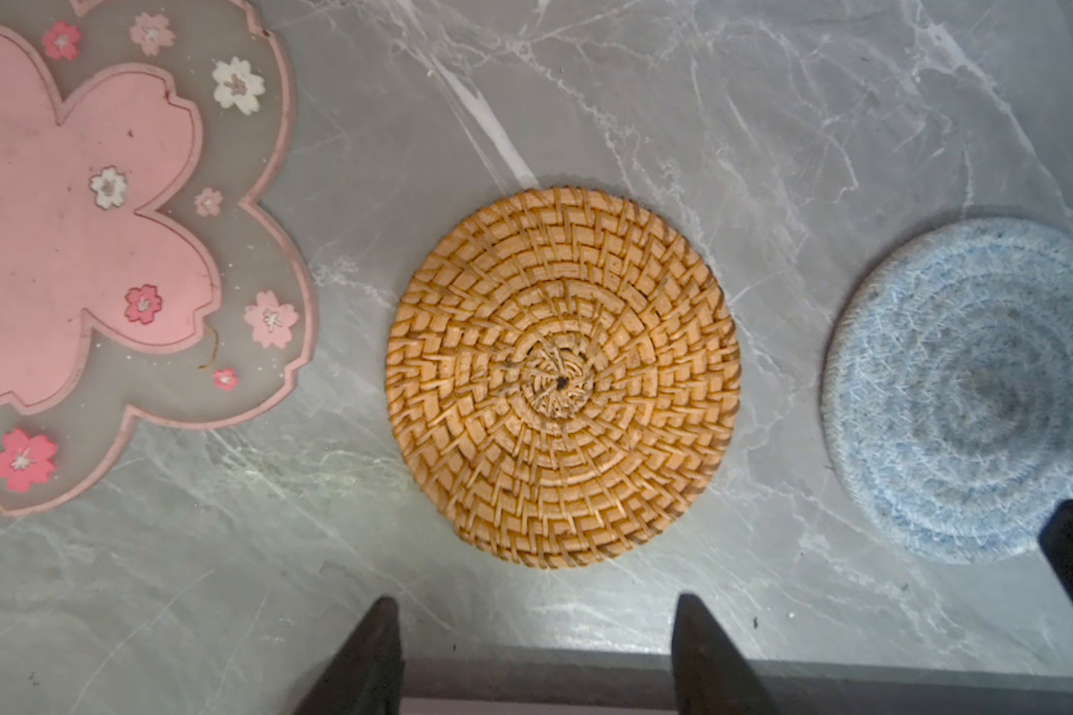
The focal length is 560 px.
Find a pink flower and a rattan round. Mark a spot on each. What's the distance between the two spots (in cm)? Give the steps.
Pink flower: at (23, 463), depth ~ 16.2 cm
Rattan round: at (560, 352), depth ~ 16.9 cm
Gap in the image plane ~ 15.9 cm
Depth gap = 16.9 - 16.2 = 0.7 cm
Straight-line distance = sqrt(gap in the image plane**2 + depth gap**2) = sqrt(15.9**2 + 0.7**2) = 15.9 cm
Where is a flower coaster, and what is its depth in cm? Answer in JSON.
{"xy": [18, 231], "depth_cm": 15.8}
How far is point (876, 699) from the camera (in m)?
0.188
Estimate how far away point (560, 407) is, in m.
0.170
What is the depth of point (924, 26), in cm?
17.5
